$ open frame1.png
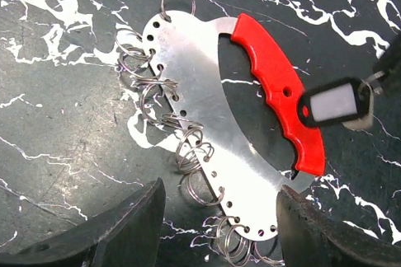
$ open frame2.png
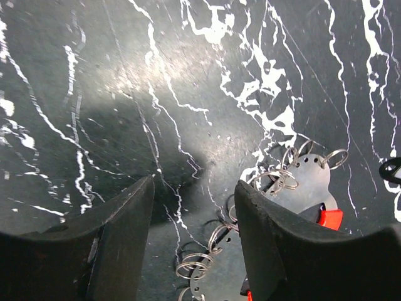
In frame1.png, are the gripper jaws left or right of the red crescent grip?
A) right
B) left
B) left
